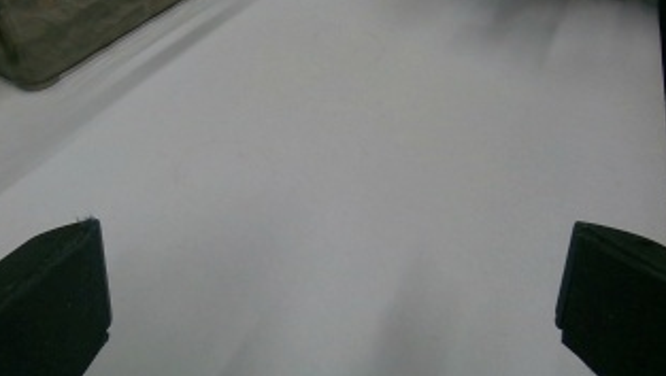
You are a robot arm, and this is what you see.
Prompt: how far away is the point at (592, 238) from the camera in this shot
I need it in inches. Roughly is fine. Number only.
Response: 3

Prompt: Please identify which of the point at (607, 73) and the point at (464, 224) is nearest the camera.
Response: point at (464, 224)

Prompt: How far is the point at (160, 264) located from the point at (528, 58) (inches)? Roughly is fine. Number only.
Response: 10

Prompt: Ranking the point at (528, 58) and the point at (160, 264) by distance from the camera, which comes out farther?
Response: point at (528, 58)

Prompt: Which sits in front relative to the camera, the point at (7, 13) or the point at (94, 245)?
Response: point at (94, 245)

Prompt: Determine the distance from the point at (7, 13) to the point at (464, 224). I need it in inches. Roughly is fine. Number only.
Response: 8

